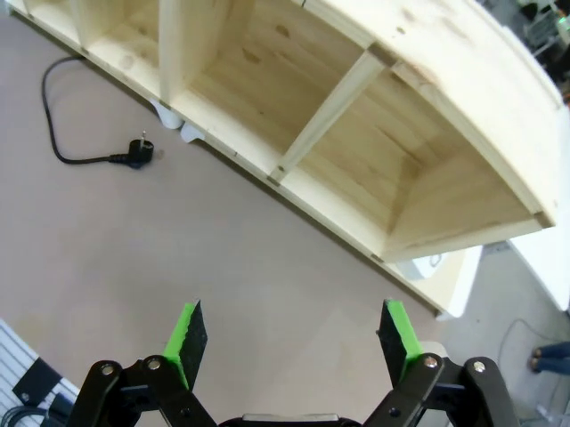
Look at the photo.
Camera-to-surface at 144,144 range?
0.414m
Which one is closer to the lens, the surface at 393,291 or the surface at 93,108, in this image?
the surface at 93,108
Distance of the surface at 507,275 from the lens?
1.896m
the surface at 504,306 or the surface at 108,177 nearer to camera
the surface at 108,177
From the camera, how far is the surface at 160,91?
0.382m
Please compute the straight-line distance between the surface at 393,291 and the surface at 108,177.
0.488m
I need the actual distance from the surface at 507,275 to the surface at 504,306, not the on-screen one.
0.224m
